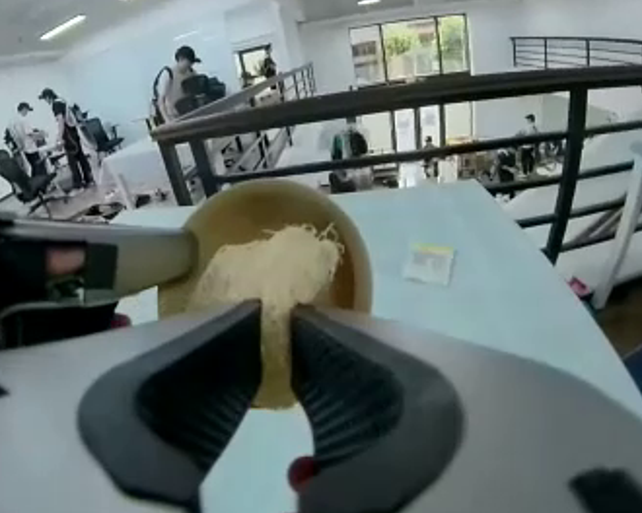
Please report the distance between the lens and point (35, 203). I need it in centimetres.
286
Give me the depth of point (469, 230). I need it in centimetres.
61
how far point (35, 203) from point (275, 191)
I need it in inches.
182
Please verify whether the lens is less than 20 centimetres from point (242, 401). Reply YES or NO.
YES
